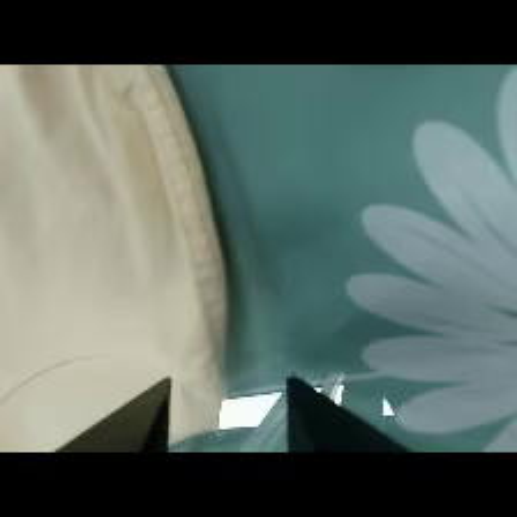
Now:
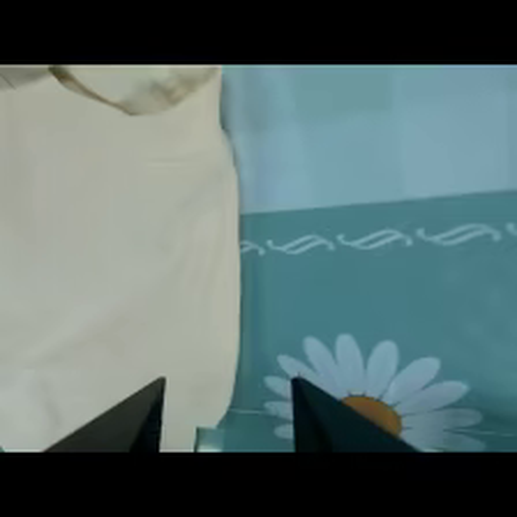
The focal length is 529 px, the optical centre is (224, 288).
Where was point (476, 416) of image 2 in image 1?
out of view
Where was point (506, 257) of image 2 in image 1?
out of view
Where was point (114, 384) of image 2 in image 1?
[117, 368]
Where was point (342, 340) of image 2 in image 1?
out of view
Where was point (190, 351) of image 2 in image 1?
[201, 269]
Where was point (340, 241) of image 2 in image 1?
out of view
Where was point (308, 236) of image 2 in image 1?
out of view
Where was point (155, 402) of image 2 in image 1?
on the gripper
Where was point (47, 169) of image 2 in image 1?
out of view
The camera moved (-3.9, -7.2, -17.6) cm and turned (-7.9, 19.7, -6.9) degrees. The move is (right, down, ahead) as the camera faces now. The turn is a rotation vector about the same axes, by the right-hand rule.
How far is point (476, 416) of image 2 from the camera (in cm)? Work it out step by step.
In image 1: out of view, so can't triangulate
Depth ≈ 27.9 cm
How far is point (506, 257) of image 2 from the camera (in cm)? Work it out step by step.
In image 1: out of view, so can't triangulate
Depth ≈ 23.6 cm
